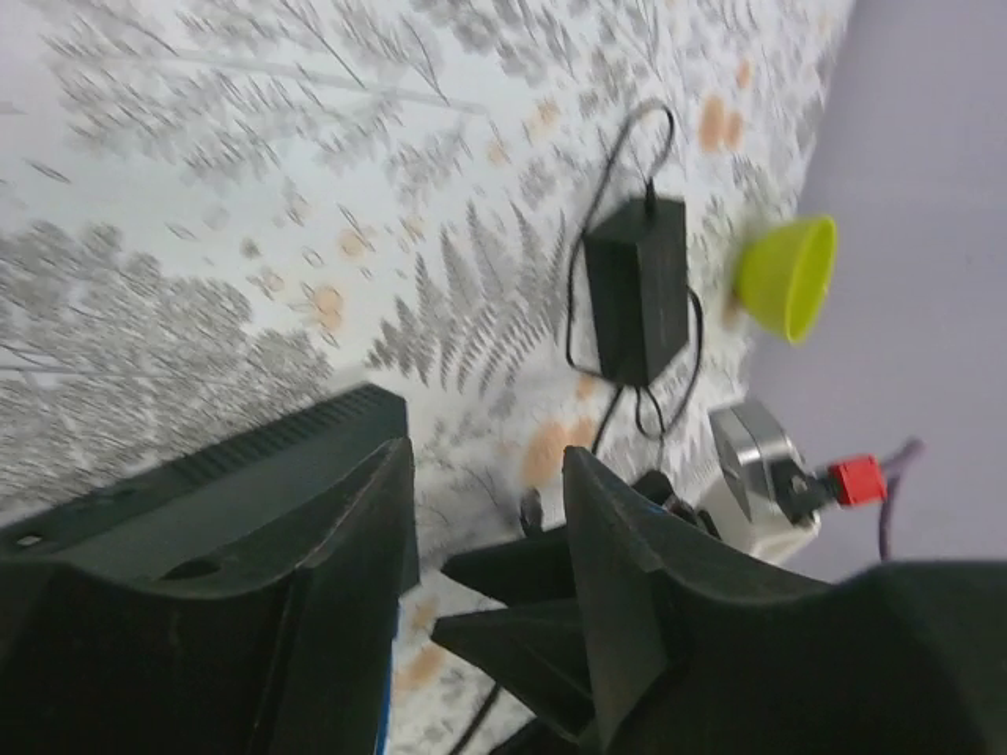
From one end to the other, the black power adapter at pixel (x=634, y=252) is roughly 12 cm.
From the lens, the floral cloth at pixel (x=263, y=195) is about 21 cm away.
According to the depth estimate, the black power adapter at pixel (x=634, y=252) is 34 cm from the camera.
